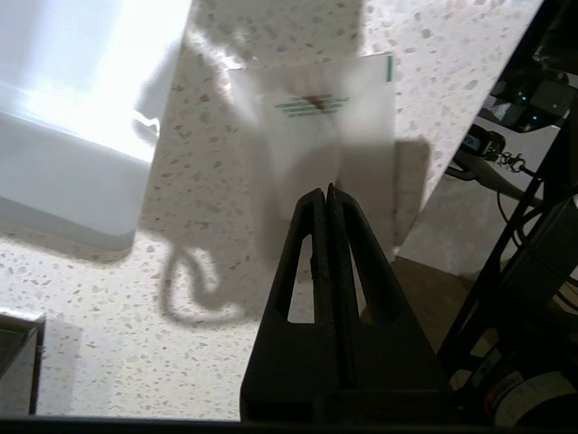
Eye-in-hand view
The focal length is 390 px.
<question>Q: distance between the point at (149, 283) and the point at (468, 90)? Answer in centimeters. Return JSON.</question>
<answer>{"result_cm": 18.2}</answer>
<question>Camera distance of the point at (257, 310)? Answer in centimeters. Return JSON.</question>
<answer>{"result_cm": 22.0}</answer>
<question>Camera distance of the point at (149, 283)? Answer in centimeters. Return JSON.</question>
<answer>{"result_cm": 20.9}</answer>
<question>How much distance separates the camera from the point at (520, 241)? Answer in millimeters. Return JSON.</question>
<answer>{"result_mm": 302}</answer>
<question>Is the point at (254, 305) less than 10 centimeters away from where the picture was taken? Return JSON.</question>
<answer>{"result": false}</answer>
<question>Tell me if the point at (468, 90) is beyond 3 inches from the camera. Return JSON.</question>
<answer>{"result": true}</answer>
